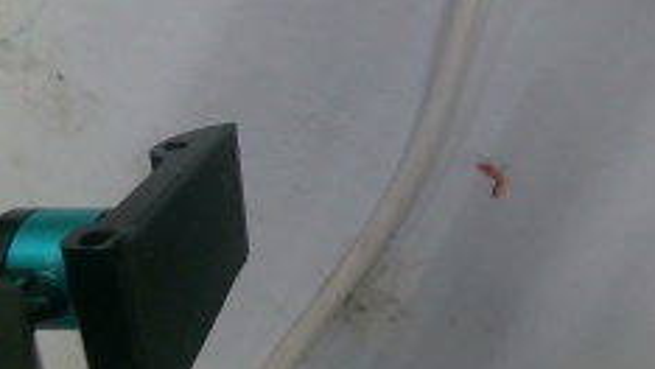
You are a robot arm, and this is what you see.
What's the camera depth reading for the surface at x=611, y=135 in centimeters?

16.4

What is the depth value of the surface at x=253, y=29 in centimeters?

18.8

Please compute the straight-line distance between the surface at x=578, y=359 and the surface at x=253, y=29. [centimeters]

13.8

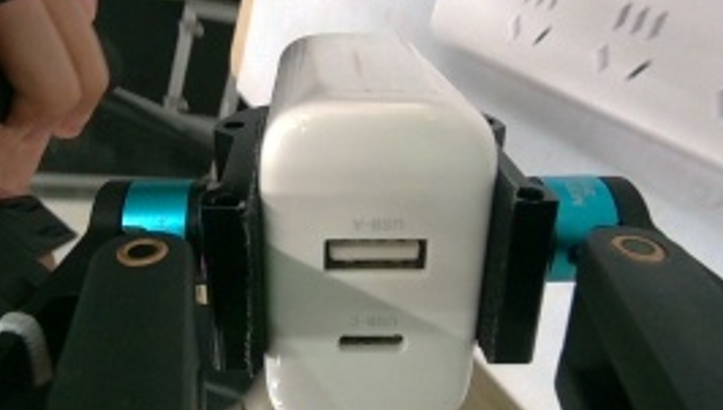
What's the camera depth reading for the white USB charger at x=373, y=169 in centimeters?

8.1

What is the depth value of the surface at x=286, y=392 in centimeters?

9.6

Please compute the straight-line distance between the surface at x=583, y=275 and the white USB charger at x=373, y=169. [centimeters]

3.0

